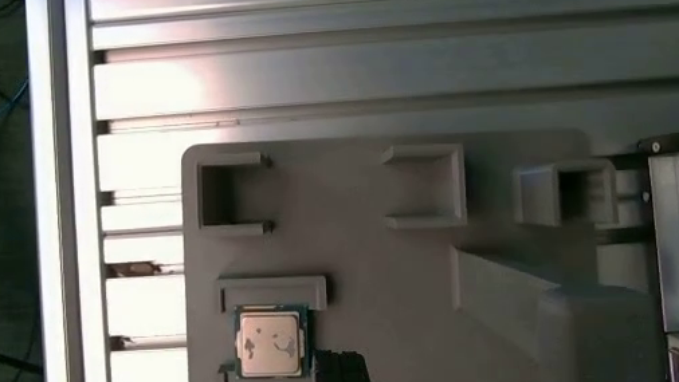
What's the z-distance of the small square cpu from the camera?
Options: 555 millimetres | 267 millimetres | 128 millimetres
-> 267 millimetres
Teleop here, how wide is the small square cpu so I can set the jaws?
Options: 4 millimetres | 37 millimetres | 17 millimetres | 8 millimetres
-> 37 millimetres
